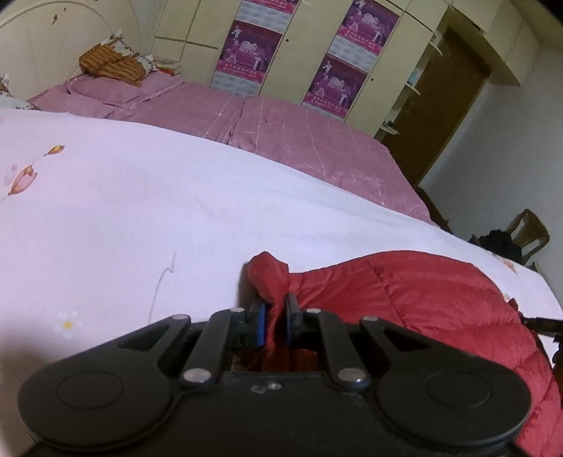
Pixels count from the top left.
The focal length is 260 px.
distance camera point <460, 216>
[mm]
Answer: 2323 mm.
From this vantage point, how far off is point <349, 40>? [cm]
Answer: 150 cm.
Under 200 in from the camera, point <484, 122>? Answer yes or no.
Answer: Yes.
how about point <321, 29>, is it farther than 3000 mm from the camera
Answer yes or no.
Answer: No.
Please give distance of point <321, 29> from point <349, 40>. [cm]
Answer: 23 cm.
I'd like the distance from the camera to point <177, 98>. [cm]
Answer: 103 cm.
